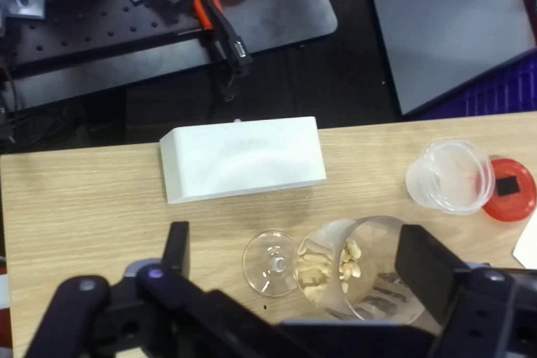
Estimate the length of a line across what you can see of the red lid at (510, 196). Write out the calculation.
Real span ≈ 9.0 cm
Endpoints: (506, 221), (517, 162)
Span in pixels = √((517 − 506)² + (221 − 162)²) = 60 px
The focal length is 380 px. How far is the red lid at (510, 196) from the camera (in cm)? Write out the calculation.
Distance = focal length × real span ÷ span in pixels = 380 × 9.0 ÷ 60 = 57.0 cm
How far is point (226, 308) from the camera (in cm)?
9.1
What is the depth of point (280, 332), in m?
0.082
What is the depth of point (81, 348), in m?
0.084
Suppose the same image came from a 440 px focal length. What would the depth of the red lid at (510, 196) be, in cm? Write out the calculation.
Distance = focal length × real span ÷ span in pixels = 440 × 9.0 ÷ 60 = 66.0 cm
